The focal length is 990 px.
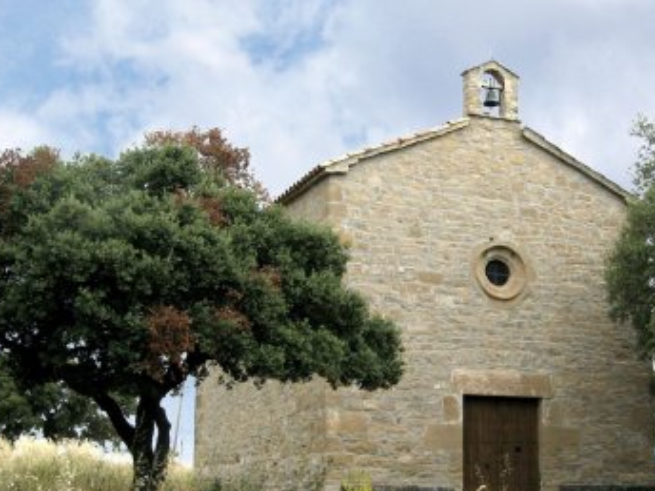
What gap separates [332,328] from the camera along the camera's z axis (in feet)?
49.1

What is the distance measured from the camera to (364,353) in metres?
15.0

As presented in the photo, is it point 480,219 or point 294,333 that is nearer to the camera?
point 294,333

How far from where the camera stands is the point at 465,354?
67.3ft

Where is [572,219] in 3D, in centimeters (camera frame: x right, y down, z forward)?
(565, -60, 2241)

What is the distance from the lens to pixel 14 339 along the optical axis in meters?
13.6

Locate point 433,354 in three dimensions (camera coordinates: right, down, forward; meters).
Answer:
(2.18, 2.26, 20.23)

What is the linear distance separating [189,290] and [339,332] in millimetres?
2849

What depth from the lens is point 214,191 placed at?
14.0 m

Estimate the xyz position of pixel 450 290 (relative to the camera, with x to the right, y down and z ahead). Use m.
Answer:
(2.60, 0.95, 20.75)

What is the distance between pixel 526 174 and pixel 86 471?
1130cm

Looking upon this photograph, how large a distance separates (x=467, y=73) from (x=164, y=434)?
11.9 metres

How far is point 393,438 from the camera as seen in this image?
63.7 ft

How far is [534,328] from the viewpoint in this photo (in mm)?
21346

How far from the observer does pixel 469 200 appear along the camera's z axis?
21448mm

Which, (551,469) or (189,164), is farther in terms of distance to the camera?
(551,469)

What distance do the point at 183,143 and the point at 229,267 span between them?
8.08 ft

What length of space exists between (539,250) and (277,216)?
30.2ft

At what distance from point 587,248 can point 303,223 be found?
9900 millimetres

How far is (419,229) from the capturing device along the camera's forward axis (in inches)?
819

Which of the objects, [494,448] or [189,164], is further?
[494,448]
